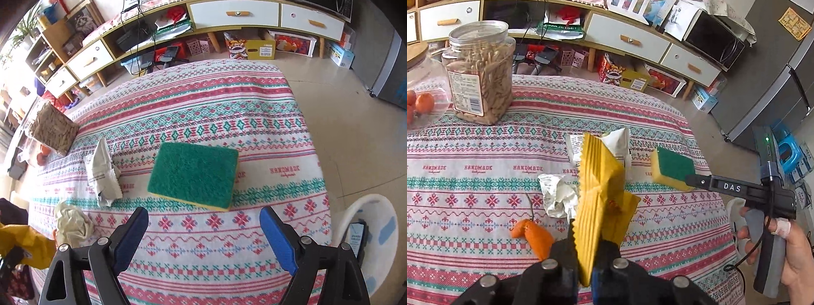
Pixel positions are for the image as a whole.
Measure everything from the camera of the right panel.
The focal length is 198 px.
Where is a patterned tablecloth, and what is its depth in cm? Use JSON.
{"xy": [432, 179], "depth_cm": 21.1}
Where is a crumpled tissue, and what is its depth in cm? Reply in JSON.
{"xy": [559, 195], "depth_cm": 20.9}
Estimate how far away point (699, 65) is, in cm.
97.4
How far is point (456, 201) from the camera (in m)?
0.21
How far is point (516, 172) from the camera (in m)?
0.25
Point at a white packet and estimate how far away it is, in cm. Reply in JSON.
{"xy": [615, 144], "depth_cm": 27.6}
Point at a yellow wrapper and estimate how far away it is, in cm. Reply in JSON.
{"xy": [599, 199], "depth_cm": 8.7}
